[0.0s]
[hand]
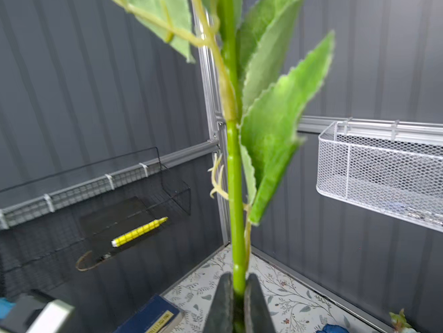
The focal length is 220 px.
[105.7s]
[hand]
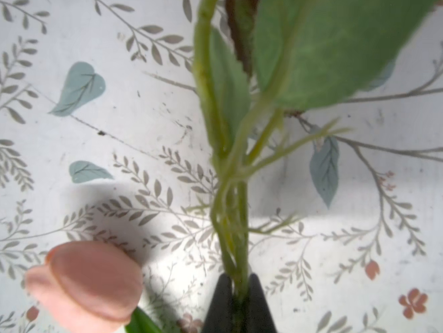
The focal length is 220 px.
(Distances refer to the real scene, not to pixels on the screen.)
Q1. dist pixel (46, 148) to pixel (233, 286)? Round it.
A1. Roughly 5 inches.

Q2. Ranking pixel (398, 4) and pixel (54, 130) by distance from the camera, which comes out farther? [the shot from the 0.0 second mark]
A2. Pixel (54, 130).

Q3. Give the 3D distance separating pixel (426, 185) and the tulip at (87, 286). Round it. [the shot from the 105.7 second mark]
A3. Roughly 7 inches.

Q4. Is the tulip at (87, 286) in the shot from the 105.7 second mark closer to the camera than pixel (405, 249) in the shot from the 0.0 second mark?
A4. Yes.

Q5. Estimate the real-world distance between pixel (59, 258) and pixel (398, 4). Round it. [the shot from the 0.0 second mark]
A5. Roughly 34 inches.

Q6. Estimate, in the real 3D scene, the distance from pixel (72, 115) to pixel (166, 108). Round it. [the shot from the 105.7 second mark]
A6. Roughly 2 inches.

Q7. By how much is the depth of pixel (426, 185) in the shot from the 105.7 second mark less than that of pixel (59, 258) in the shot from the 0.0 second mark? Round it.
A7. 18 inches.

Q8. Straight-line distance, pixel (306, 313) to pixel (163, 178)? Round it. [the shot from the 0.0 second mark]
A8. Roughly 21 inches.

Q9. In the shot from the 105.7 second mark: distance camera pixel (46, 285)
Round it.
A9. Roughly 4 inches.

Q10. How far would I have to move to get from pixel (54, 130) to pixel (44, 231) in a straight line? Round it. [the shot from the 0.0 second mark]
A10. Roughly 8 inches.

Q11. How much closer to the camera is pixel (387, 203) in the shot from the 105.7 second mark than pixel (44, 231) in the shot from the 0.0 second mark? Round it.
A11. 17 inches.

